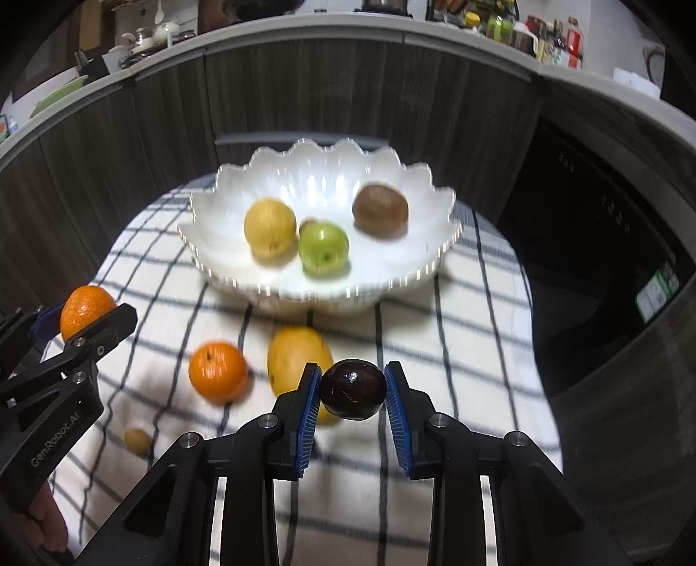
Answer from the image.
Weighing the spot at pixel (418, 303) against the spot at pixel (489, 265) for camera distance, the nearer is the spot at pixel (418, 303).
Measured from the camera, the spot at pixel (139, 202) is 31.1 inches away.
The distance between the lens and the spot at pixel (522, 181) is 23.4 inches.
